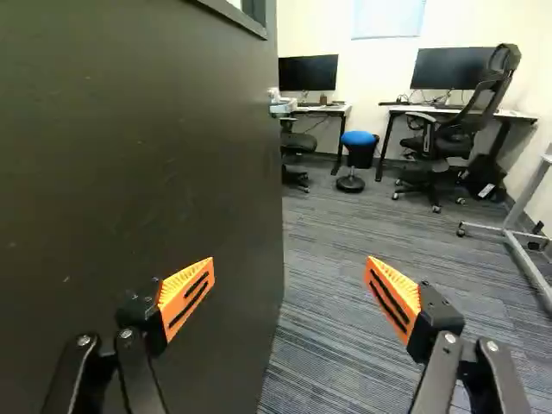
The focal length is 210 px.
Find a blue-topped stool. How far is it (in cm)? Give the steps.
Position in the image: (360, 142)
Edges: (344, 190), (362, 131)
Size in pixels = sqrt((362 - 344)^2 + (190 - 131)^2) = 62 px
Physical size: about 60.1 cm
Distance = focal length * physical size / size in pixels = 210 * 60.1 / 62 = 203.6 cm
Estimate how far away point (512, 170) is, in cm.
192.8
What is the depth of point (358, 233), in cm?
165.8
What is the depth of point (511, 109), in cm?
206.2
